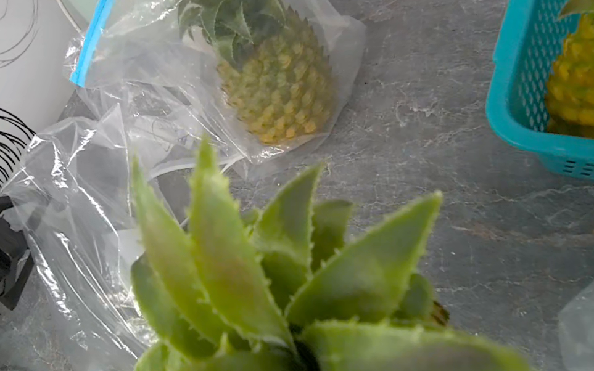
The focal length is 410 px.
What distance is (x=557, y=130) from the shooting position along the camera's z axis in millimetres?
346

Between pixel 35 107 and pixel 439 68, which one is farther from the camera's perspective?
pixel 35 107

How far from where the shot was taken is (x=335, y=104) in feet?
1.580

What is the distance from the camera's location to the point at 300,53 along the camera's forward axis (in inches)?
15.23

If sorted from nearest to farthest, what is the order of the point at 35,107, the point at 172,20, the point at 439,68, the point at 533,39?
the point at 172,20 → the point at 533,39 → the point at 439,68 → the point at 35,107

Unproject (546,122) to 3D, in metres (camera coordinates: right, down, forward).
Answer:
(0.200, -0.050, 0.384)

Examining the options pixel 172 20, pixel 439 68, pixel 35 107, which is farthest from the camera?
pixel 35 107

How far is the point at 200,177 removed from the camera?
0.290 ft

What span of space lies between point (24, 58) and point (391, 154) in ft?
2.212

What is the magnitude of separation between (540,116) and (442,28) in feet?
0.512

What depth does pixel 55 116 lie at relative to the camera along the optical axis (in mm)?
759

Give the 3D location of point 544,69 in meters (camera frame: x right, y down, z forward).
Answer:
(0.194, -0.089, 0.374)

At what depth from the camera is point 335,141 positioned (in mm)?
475

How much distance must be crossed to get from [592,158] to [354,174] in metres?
0.203

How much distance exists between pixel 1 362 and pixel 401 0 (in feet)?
2.277

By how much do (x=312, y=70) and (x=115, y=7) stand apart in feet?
0.613

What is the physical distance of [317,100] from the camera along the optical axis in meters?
0.429

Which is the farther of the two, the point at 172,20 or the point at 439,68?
the point at 439,68

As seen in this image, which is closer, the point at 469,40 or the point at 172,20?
the point at 172,20

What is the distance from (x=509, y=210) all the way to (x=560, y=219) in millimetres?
33

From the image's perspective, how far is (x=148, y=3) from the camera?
304mm

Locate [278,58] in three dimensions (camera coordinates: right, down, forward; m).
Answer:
(-0.020, -0.108, 0.376)

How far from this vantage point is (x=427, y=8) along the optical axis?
1.632 feet
